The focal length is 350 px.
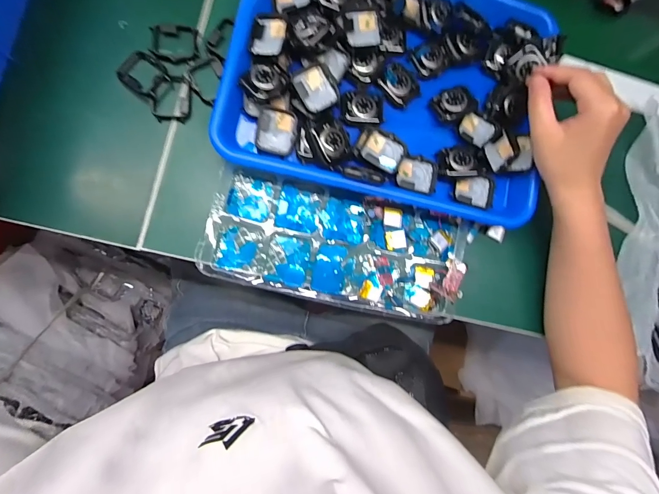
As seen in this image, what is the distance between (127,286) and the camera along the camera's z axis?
82.0cm

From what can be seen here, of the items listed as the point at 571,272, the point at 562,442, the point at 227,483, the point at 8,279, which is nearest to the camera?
the point at 227,483

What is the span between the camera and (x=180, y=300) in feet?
1.78

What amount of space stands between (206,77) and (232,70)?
0.05 meters

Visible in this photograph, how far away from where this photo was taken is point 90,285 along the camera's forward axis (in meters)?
0.79

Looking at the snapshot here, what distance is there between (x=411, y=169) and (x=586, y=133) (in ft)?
0.50

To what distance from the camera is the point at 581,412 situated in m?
0.31

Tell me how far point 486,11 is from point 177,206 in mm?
394

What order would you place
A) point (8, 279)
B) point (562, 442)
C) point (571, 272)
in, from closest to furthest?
point (562, 442), point (571, 272), point (8, 279)

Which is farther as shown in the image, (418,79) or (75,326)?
(75,326)

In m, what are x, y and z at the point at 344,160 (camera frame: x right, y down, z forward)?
(0.015, -0.084, 0.338)

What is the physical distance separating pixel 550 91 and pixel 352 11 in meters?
0.20

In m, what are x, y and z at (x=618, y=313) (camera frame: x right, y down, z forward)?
(0.273, 0.063, 0.328)

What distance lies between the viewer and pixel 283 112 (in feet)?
1.11

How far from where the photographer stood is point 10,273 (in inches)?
26.73

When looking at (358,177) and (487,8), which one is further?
(487,8)

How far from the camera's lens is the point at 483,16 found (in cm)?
38.2

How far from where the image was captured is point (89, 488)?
0.18 m

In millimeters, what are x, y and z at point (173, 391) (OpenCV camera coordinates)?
(-132, 123, 294)

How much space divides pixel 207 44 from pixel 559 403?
1.615 ft

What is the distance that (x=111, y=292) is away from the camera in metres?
0.80

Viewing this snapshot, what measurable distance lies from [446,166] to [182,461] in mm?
329

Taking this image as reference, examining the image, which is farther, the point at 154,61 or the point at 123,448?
the point at 154,61
